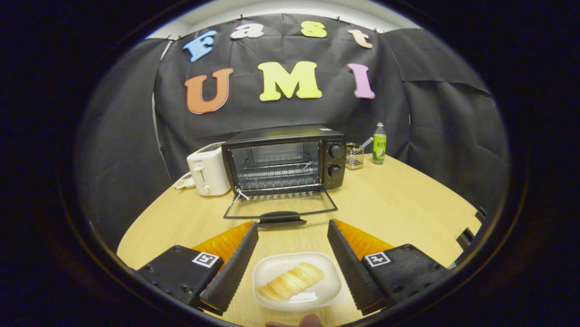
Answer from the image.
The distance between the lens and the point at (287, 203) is three hundred seventy millimetres.
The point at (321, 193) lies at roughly four hundred two millimetres from the camera.
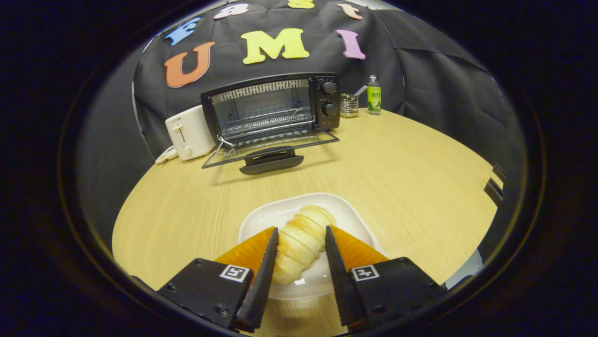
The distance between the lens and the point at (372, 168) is two hundred forty-one millimetres.
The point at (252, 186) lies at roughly two hundred thirty-two millimetres from the camera.
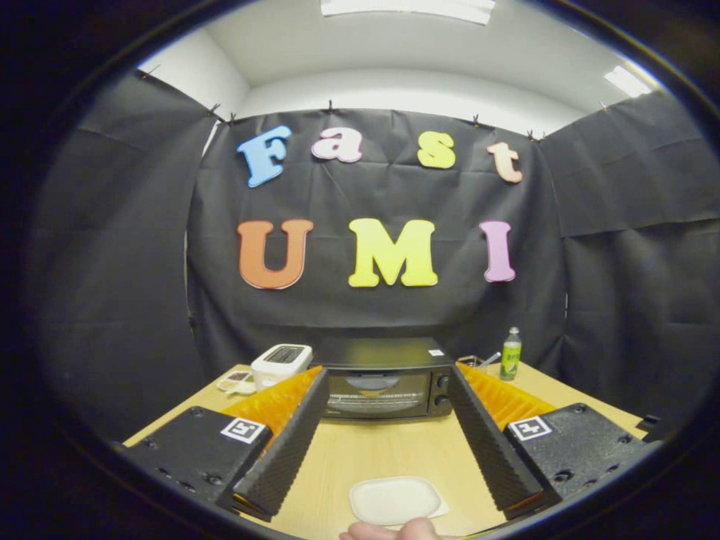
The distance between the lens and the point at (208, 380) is eight hundred forty-nine millimetres.
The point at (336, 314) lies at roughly eight hundred eighty-seven millimetres from the camera.
